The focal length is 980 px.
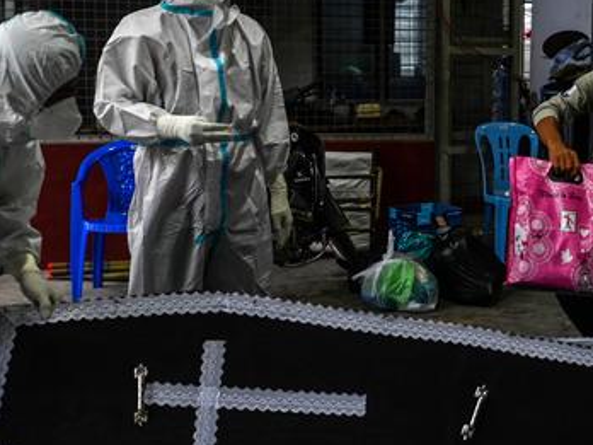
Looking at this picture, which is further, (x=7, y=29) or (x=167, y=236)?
(x=167, y=236)

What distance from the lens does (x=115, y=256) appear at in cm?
512

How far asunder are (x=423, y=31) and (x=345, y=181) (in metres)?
1.00

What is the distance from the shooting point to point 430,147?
18.2ft

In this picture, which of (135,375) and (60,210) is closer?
(135,375)

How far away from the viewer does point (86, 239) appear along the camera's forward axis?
4276 mm

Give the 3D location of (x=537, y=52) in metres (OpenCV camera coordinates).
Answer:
(2.44, -1.73, 9.79)

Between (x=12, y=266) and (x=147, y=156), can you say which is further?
(x=147, y=156)

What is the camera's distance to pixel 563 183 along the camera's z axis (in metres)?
2.66

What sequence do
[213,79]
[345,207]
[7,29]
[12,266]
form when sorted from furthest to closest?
[345,207]
[213,79]
[12,266]
[7,29]

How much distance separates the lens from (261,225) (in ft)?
9.08

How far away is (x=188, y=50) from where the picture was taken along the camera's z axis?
2666mm

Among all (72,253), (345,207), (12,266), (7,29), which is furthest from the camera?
(345,207)

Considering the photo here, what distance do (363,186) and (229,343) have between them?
3395mm

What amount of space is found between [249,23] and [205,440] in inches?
53.9

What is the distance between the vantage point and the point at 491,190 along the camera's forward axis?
5.12m

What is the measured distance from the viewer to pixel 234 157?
268cm

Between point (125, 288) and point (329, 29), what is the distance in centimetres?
189

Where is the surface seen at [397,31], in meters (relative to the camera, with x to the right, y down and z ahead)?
(0.57, -1.08, 5.50)

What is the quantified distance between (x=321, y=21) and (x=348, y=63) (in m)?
0.29

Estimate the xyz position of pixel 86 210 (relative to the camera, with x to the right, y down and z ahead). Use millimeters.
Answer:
(-1053, -60, 5002)

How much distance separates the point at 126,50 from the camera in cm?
263

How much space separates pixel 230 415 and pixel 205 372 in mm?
95
